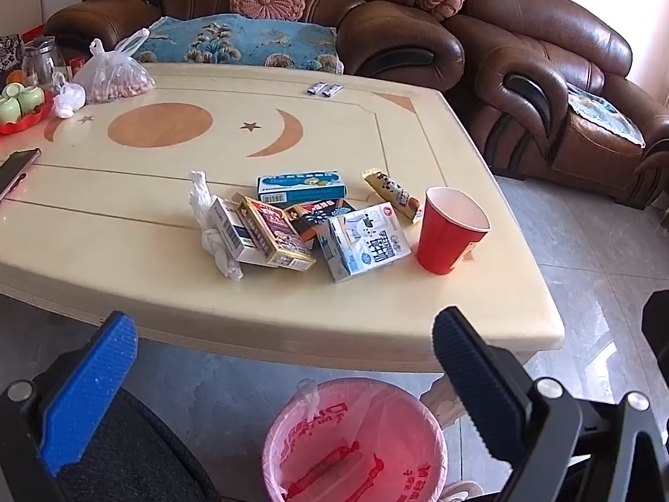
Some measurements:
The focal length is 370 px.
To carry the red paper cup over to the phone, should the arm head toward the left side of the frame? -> Yes.
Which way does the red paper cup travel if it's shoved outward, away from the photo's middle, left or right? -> Right.
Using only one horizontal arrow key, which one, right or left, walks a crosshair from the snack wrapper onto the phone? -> Left.
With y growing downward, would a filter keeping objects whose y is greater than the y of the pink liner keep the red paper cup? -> No.
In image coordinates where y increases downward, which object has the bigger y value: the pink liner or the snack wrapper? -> The pink liner.
